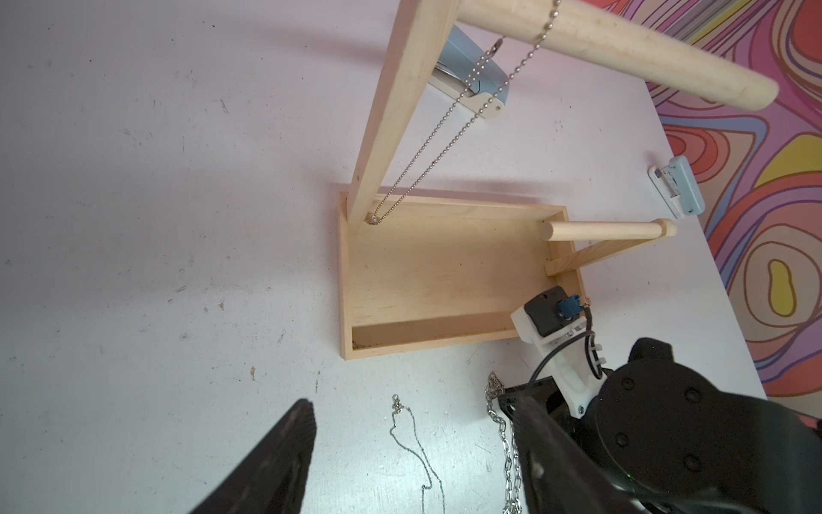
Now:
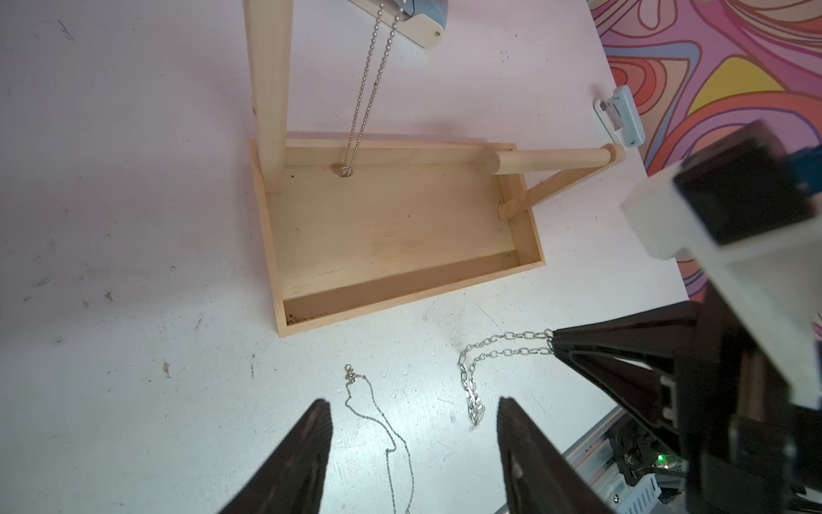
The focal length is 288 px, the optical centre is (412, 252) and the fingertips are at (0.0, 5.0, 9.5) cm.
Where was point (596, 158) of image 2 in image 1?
[647, 232]
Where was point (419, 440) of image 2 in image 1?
[454, 483]
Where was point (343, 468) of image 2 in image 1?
[382, 495]
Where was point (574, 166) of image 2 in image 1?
[624, 237]
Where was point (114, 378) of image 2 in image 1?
[216, 373]
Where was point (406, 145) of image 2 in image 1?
[465, 203]
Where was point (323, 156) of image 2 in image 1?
[394, 208]
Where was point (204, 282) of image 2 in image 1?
[289, 303]
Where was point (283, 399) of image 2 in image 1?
[338, 416]
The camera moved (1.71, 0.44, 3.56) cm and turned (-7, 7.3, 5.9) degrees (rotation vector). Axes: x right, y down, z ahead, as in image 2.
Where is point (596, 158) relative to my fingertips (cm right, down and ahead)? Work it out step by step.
Match in image 1: (647, 232)
Lens distortion: small, but non-square pixels can throw off triangulation
Depth by eye ~ 24.4 cm
Right of the camera ~ 15.7 cm
Down from the camera ~ -7.5 cm
From the fingertips = (right, down, depth) - fingertips = (15.7, -7.5, 24.4) - (0.0, 5.0, 9.5) = (15.7, -12.5, 14.9) cm
Would closing now pinch that exact spot? no
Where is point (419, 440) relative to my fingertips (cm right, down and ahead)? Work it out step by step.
Match in image 1: (454, 483)
Lens distortion: small, but non-square pixels can throw off triangulation
Depth by eye ~ 28.1 cm
Right of the camera ~ 0.7 cm
Down from the camera ~ 17.2 cm
From the fingertips = (right, down, depth) - fingertips = (0.7, 17.2, 28.1) - (0.0, 5.0, 9.5) = (0.7, 12.2, 18.6) cm
Would closing now pinch that exact spot? no
